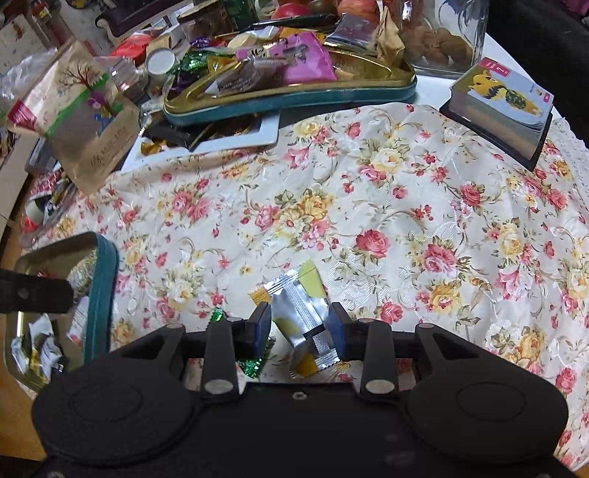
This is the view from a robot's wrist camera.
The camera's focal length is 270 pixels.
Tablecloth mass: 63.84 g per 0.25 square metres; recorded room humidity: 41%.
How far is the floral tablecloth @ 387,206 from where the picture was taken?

20.9 cm

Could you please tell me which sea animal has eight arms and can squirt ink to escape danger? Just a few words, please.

An octopus

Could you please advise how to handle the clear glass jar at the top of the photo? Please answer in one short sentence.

Hold it gently but securely around its body, as glass can break if it is dropped or squeezed too hard.

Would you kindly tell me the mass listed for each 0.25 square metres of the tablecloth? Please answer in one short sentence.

The listed mass is 63.84 g per 0.25 square metres.

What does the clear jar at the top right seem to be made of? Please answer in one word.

Glass

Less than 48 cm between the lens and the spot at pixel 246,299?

yes

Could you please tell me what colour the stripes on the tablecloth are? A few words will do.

It has flowers, not stripes.

